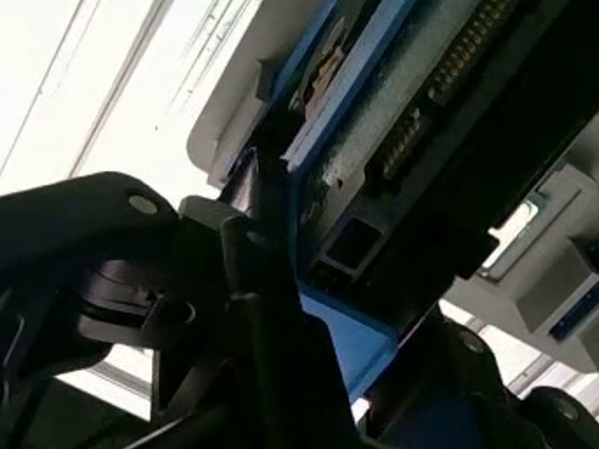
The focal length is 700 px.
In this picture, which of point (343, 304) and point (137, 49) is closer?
point (343, 304)

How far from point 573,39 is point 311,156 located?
5.9 centimetres

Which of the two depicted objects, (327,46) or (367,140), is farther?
(327,46)

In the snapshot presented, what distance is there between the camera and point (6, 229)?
0.089m

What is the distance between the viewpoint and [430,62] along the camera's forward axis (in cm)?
11.3

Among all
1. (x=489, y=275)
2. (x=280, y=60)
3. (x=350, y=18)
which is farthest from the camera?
(x=489, y=275)

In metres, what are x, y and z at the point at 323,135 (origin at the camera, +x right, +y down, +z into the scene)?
(0.005, -0.018, 0.143)

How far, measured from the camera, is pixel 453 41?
110mm

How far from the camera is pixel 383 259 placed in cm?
11.9

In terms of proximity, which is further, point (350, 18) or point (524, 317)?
point (524, 317)

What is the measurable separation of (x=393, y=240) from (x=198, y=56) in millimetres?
157

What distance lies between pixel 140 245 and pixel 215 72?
0.163 meters

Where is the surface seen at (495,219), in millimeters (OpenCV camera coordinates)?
(32, -1, 113)

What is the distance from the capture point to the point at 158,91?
258 mm

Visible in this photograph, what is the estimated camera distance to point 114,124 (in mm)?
264

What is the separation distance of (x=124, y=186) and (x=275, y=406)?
0.162ft

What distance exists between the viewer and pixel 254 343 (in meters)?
0.085

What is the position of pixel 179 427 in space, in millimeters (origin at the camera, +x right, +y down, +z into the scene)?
(-14, 23, 78)

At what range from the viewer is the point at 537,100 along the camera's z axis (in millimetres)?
105

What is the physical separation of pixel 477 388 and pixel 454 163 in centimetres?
3.6

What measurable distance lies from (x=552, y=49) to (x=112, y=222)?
68 millimetres

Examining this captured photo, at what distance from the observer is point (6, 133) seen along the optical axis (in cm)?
26.6

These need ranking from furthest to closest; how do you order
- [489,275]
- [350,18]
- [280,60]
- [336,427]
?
[489,275]
[280,60]
[350,18]
[336,427]
